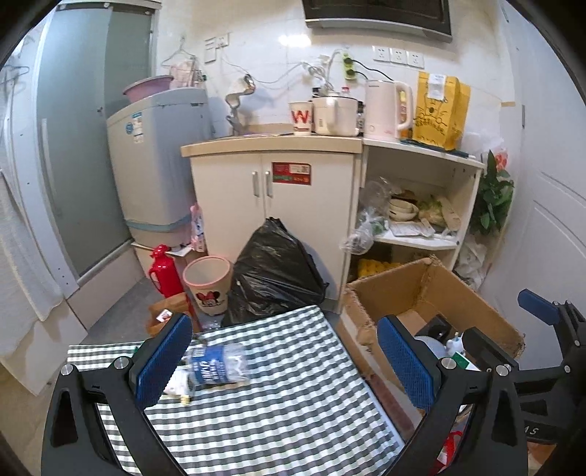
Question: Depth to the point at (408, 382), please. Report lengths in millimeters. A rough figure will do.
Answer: 71

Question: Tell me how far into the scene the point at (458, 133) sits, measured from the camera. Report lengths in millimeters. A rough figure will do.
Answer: 571

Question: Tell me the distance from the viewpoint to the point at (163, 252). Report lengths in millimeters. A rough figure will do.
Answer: 952

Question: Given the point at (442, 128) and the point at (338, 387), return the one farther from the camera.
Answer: point at (442, 128)

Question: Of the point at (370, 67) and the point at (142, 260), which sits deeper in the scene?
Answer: point at (142, 260)

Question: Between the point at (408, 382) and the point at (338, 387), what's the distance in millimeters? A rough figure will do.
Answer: 261

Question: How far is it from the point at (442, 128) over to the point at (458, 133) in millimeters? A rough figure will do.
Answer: 83

